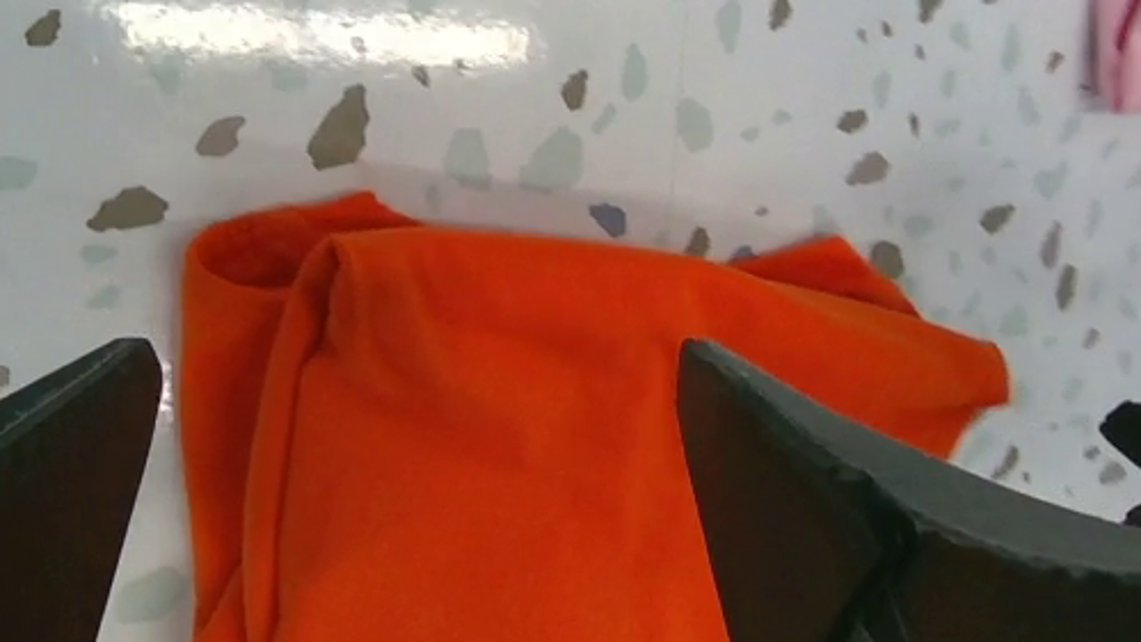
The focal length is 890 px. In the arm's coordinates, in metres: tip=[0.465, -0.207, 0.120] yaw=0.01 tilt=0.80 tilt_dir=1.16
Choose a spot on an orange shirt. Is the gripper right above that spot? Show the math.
Orange shirt: pixel (517, 499)
Spot straight below the gripper: (287, 260)
Offset right in the picture ≈ 0.064 m
Offset up in the picture ≈ -0.074 m
Picture right, in the arm's axes = (cos(yaw), sin(yaw)) = (cos(0.01), sin(0.01)) = (1.000, 0.010)
Picture up, in the arm's axes = (-sin(yaw), cos(yaw)) = (-0.010, 1.000)
Move = offset right * picture right + offset up * picture up = 0.064 * (1.000, 0.010) + (-0.074) * (-0.010, 1.000) = (0.065, -0.073) m
Goal = tip + move = (0.465, -0.207) + (0.065, -0.073) = (0.530, -0.280) m
Length of the move = sqrt(0.065^2 + (-0.073)^2) = 0.098 m
Lined up (within 0.02 m)? 0.098 >= 0.02, so no
